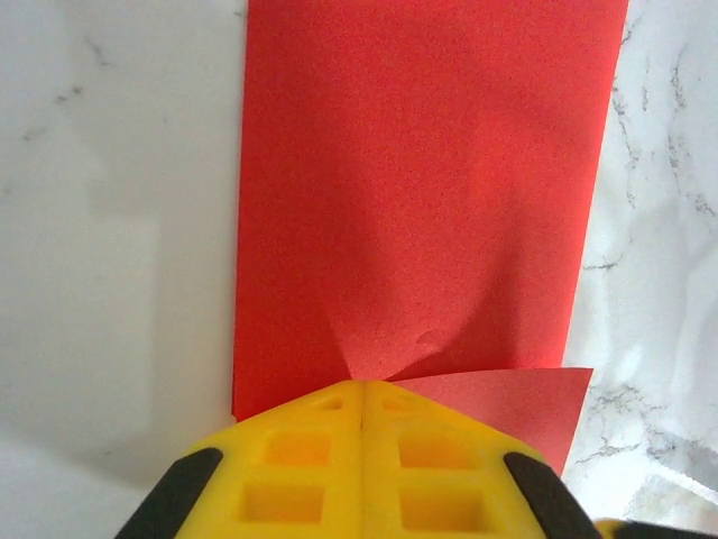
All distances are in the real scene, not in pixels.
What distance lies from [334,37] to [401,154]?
0.024 metres

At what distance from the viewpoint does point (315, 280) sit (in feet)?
0.267

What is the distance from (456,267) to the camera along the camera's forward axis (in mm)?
100

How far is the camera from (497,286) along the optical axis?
10.9 centimetres

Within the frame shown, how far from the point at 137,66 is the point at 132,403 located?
5.0 centimetres

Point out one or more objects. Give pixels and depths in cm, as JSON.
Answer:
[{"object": "paper", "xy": [415, 168], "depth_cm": 8.9}]

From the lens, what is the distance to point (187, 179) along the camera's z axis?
67 millimetres

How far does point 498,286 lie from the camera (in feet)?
0.358

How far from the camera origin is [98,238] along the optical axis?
0.204 ft

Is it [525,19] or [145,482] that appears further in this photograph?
[525,19]

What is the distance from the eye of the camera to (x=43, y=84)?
0.056 metres

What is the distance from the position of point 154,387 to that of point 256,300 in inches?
0.84

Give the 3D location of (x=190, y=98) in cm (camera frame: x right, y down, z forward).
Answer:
(-2.5, -2.5, 6.5)

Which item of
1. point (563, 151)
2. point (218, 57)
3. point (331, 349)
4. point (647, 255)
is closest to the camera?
point (218, 57)

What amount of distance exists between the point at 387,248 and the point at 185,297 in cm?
3.9

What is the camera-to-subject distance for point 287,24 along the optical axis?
0.230 ft

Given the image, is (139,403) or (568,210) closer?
(139,403)

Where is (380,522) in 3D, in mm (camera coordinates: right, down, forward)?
(3, 29, 49)
